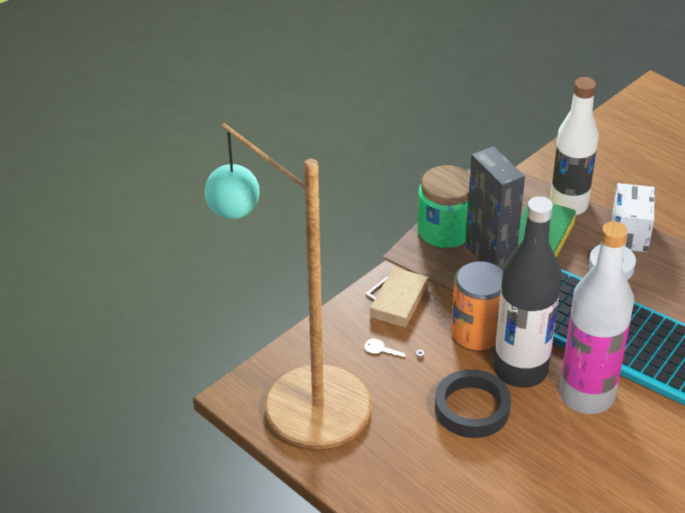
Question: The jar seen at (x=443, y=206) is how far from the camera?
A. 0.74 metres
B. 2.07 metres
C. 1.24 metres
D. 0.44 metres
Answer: B

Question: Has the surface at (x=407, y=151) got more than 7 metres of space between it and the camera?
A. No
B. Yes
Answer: A

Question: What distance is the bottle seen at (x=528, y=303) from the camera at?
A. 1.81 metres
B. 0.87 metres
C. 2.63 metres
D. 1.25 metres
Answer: A

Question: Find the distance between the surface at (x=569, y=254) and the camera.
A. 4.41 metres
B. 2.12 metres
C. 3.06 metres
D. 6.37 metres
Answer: B

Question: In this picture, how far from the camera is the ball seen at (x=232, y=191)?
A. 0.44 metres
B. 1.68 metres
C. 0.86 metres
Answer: B

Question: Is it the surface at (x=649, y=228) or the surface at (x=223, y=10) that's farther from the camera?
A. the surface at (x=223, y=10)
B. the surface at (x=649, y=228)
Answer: A

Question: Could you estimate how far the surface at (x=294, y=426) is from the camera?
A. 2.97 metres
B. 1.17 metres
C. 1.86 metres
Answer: C

